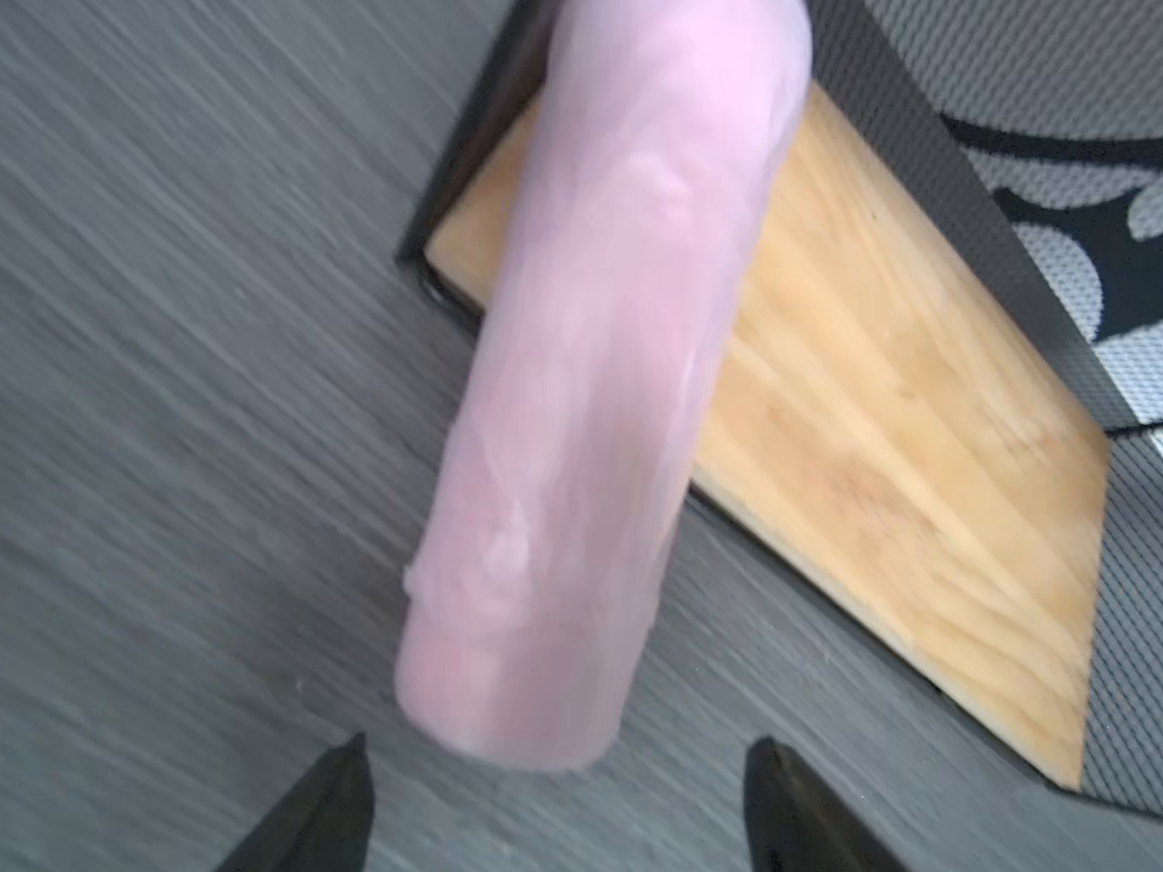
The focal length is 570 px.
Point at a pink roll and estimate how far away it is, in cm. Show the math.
Location: (682, 48)
Edges: (484, 323), (712, 386)
Apparent size = sqrt((712 - 484)^2 + (386 - 323)^2) = 237 px
Physical size: about 4.2 cm
Distance = focal length * physical size / apparent size = 570 * 4.2 / 237 = 10.1 cm
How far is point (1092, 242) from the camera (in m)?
0.309
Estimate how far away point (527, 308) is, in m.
0.096
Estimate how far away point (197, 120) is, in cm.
11.9
